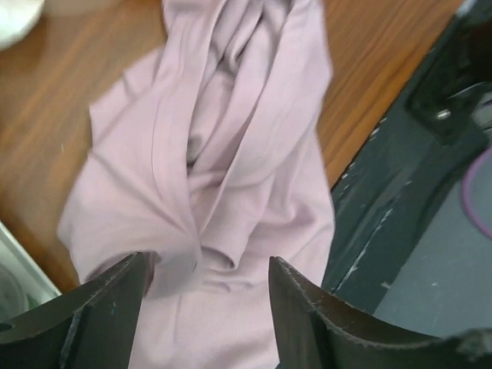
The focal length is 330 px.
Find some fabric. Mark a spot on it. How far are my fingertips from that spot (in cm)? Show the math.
Where the fingertips would meet: at (205, 262), depth ≈ 14.8 cm
Fabric: at (202, 175), depth ≈ 24.1 cm
Forward = object depth - fingertip depth = 24.1 - 14.8 = 9.3 cm
Right of the fingertips ≈ -0.7 cm
Down from the fingertips ≈ -4.8 cm
Straight-line distance = sqrt(forward^2 + right^2 + down^2) = sqrt(9.3^2 + (-0.7)^2 + (-4.8)^2) = 10.5 cm
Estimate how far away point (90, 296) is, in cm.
9.5
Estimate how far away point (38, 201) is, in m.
0.24
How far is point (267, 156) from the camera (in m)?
0.24
